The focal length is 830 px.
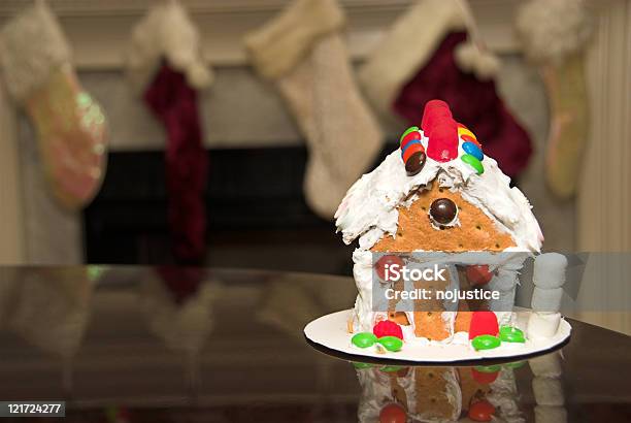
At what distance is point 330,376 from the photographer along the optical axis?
770mm

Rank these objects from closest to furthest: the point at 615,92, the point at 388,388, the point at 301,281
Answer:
the point at 388,388 → the point at 301,281 → the point at 615,92

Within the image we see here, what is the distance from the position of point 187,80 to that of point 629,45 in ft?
4.13

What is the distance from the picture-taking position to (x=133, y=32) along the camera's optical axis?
8.20 feet

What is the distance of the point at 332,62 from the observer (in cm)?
240

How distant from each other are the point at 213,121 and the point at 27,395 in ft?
6.22

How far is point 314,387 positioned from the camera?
0.73m

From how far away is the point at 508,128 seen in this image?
236 cm

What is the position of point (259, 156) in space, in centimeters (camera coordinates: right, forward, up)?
(-17, 257, 17)

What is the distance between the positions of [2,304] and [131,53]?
141 cm

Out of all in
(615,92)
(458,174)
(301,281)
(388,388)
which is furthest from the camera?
(615,92)

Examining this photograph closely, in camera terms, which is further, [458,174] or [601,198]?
[601,198]

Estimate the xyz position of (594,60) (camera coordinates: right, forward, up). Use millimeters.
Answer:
(800, 2377, 433)

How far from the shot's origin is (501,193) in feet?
3.04

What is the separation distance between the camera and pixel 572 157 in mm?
2412

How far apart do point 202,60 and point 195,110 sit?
152 millimetres

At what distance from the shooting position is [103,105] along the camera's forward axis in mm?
2588

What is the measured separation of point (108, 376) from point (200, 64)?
1.72m

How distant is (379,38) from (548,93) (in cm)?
52

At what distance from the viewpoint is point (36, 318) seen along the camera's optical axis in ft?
3.68

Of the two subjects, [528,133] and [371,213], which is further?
[528,133]

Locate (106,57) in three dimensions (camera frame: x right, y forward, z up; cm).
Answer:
(-64, 255, 47)

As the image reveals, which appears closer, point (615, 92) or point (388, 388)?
point (388, 388)
